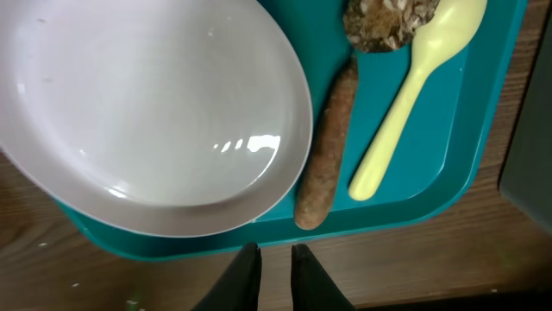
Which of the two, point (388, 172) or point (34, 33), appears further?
point (388, 172)

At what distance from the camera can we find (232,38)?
0.151 metres

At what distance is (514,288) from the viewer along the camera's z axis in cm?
32.4

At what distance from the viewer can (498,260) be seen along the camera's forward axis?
291 mm

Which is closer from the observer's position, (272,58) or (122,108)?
(272,58)

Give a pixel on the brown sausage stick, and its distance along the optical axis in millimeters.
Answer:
(328, 148), 177 millimeters

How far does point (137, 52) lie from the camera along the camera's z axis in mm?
155

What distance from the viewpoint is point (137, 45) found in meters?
0.153

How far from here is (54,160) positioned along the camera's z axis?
7.31 inches

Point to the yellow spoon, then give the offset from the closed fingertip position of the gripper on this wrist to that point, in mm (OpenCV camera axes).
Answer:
(405, 95), offset (82, -72, 79)

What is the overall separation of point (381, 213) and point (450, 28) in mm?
142

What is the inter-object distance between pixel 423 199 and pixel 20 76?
282 millimetres

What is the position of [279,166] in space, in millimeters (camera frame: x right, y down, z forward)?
(2, 7, 197)

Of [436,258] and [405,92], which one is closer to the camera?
[405,92]

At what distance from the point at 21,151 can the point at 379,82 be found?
0.742 ft

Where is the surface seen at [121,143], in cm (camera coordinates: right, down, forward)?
(-10.5, -0.8, 18.9)

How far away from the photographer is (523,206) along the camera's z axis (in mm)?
208

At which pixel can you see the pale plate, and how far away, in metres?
(147,112), 0.177 metres

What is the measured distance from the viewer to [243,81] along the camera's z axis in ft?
0.547

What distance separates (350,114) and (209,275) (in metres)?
0.222
